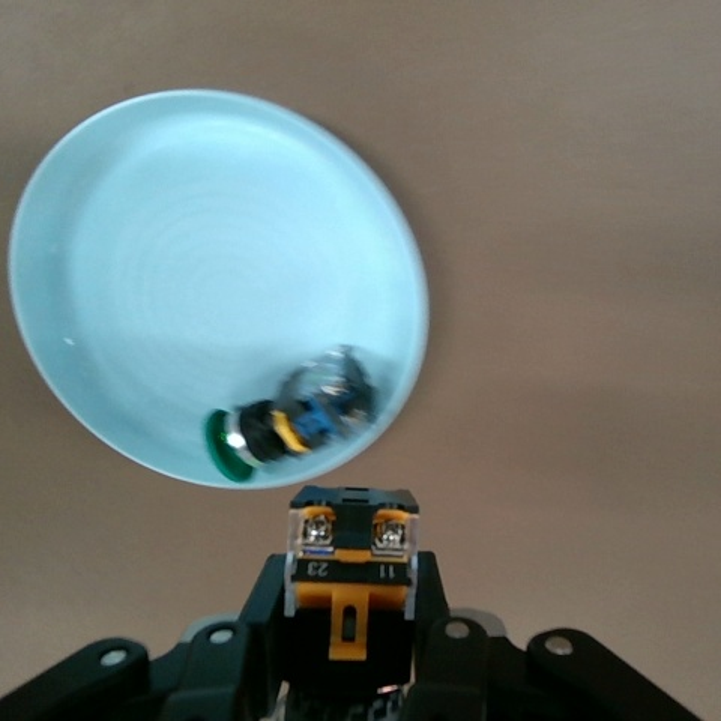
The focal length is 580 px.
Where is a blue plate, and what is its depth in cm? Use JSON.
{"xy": [206, 241], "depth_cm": 26.5}
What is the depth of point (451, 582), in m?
0.340
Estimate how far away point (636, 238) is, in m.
0.261
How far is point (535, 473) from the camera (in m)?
0.310
